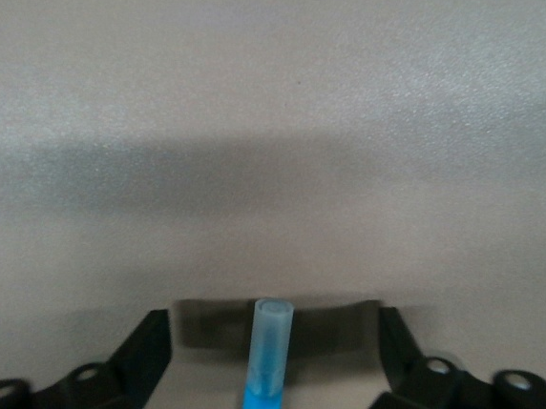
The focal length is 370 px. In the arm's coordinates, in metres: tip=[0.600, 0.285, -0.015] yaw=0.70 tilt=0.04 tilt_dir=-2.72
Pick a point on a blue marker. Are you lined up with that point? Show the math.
Blue marker: pixel (265, 352)
Where the gripper would land: (274, 315)
Gap right in the picture ≈ -0.001 m
Gap up in the picture ≈ -0.003 m
Picture right, in the arm's axes = (cos(yaw), sin(yaw)) = (cos(0.70), sin(0.70)) = (0.765, 0.644)
Picture up, in the arm's axes = (-sin(yaw), cos(yaw)) = (-0.644, 0.765)
Move = gap right * picture right + gap up * picture up = -0.001 * (0.765, 0.644) + (-0.003) * (-0.644, 0.765) = (0.001, -0.003) m
New position = tip + move = (0.600, 0.285) + (0.001, -0.003) = (0.601, 0.282) m
Length of the move = sqrt(0.001^2 + (-0.003)^2) = 0.003 m
Lined up (within 0.02 m)? 0.003 < 0.02, so yes
